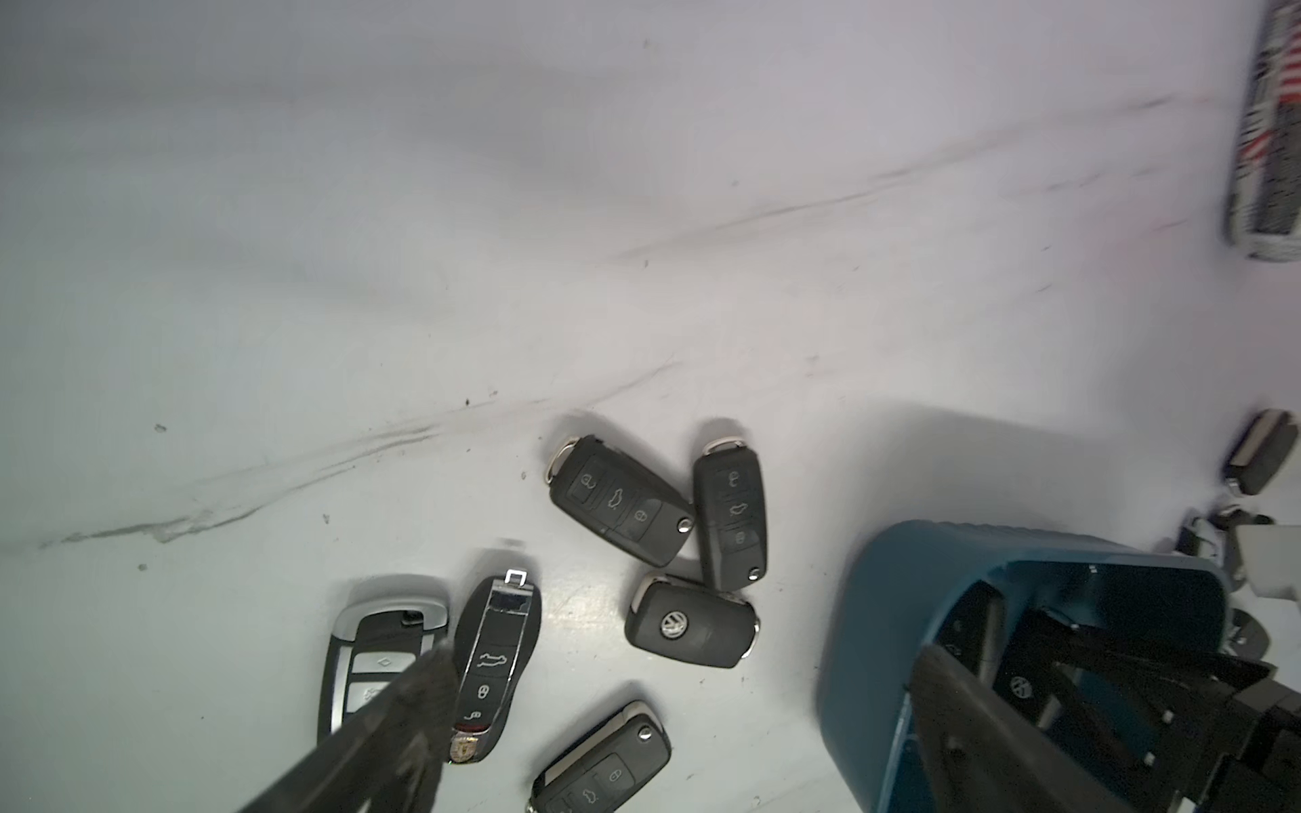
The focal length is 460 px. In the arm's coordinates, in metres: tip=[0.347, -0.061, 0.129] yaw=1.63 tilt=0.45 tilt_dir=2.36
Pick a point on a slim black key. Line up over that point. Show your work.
Slim black key: pixel (607, 489)
Where the gripper would land: (583, 493)
Gap right in the picture ≈ 0.010 m
Gap up in the picture ≈ 0.000 m
Picture right, in the arm's axes = (cos(yaw), sin(yaw)) = (cos(1.63), sin(1.63)) = (-0.059, 0.998)
Picture up, in the arm's axes = (-sin(yaw), cos(yaw)) = (-0.998, -0.059)
Move = gap right × picture right + gap up × picture up = 0.010 × (-0.059, 0.998) + 0.000 × (-0.998, -0.059) = (-0.001, 0.010) m
Target = tip + move = (0.347, -0.061) + (-0.001, 0.010) = (0.346, -0.051) m
Distance to move = √((-0.001)² + 0.010²) = 0.010 m
Lined up before moving (within 0.02 m)? 0.010 < 0.02, so yes
